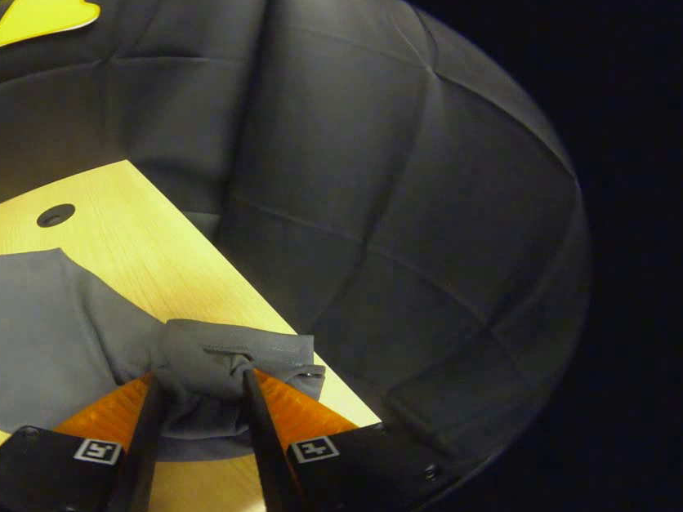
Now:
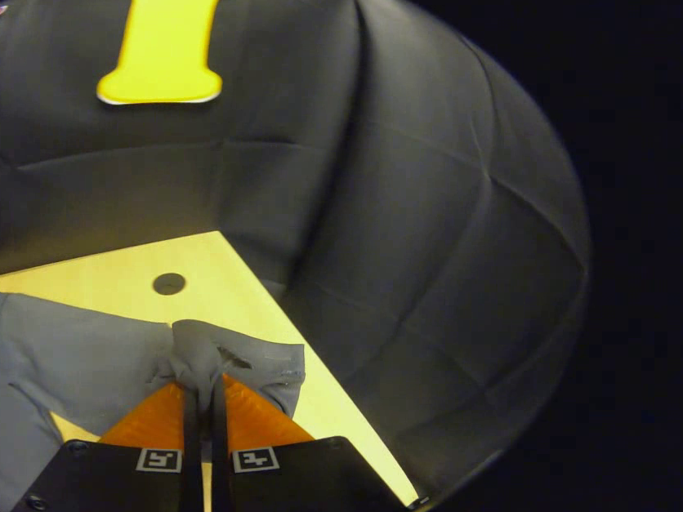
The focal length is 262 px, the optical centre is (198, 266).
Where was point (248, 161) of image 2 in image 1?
[144, 77]
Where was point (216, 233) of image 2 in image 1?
[124, 163]
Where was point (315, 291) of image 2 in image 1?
[251, 217]
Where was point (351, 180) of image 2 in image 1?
[270, 82]
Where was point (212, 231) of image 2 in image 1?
[119, 161]
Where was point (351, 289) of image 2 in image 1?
[294, 208]
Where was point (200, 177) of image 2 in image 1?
[88, 101]
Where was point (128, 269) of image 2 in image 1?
[19, 211]
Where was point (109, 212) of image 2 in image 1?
out of view
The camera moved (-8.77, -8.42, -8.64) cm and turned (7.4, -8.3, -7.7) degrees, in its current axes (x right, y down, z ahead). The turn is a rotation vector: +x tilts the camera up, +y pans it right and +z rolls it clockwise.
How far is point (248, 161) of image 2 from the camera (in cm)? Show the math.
In image 1: (144, 77)
Lens distortion: too large to triangulate
Depth ≈ 44.6 cm
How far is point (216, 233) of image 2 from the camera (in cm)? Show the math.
In image 1: (124, 163)
Lens distortion: too large to triangulate
Depth ≈ 55.0 cm
